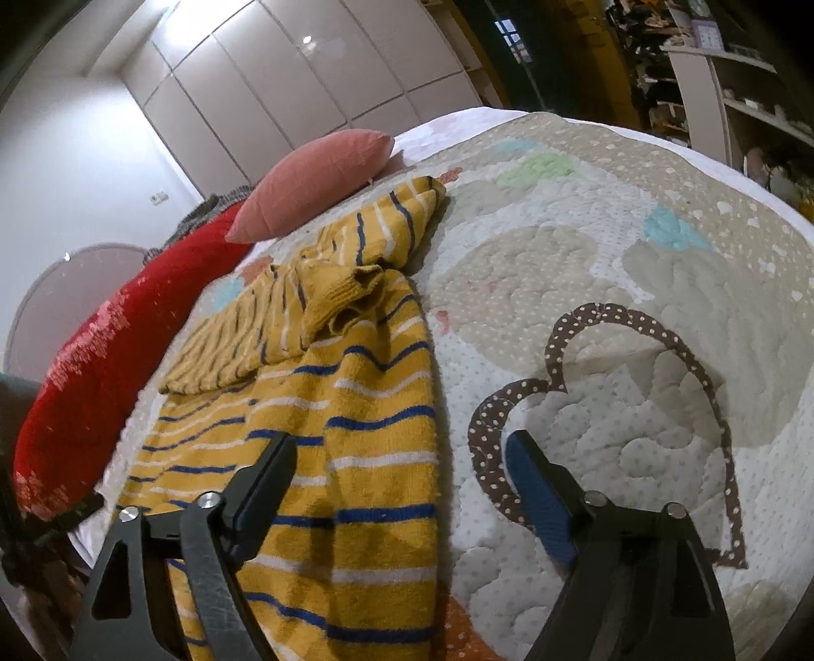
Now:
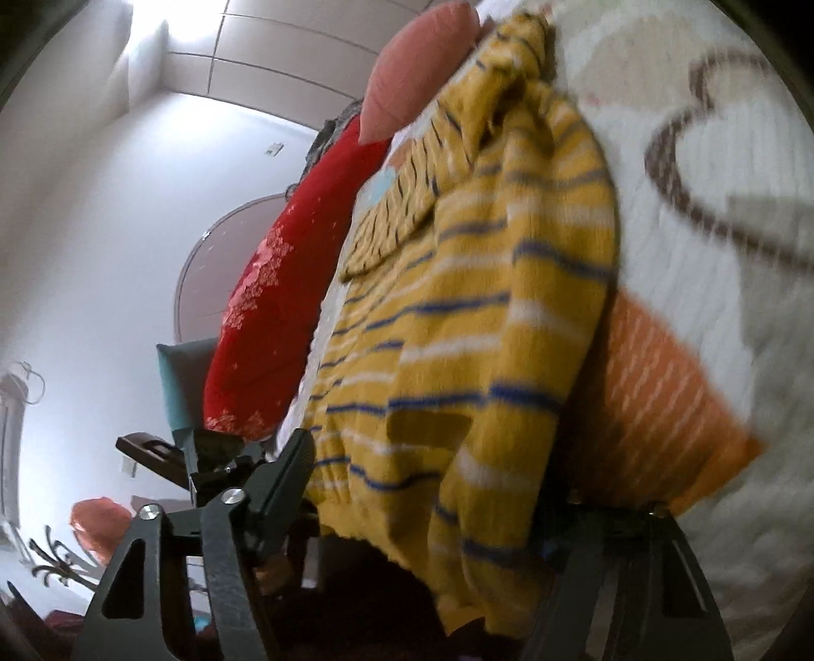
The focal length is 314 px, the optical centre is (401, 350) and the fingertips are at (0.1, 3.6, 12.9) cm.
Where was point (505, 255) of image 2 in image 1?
[316, 476]
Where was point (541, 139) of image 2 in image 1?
[377, 351]
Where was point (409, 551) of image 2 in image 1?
out of view
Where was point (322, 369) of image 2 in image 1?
[129, 480]
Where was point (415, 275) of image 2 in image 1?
[225, 436]
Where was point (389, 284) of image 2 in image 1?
[201, 428]
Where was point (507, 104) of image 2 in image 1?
[355, 308]
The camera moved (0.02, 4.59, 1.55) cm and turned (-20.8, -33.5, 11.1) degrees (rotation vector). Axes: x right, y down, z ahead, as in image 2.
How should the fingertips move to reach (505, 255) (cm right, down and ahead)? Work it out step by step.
In image 1: (316, 476)
Lens distortion: too large to triangulate
Depth ≈ 12.1 cm
Right of the camera ≈ 4.3 cm
Down from the camera ≈ -4.0 cm
From the fingertips = (right, down, depth) - fingertips = (4.3, -4.0, 12.1) - (0.1, 3.6, 12.9) = (4.2, -7.6, -0.8) cm
Is that point where the fingertips would close? no
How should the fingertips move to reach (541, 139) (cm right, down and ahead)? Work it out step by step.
In image 1: (377, 351)
Lens distortion: too large to triangulate
Depth ≈ 12.1 cm
Right of the camera ≈ 7.1 cm
Down from the camera ≈ -10.8 cm
From the fingertips = (right, down, depth) - fingertips = (7.1, -10.8, 12.1) - (0.1, 3.6, 12.9) = (7.0, -14.4, -0.8) cm
Is that point where the fingertips would close? no
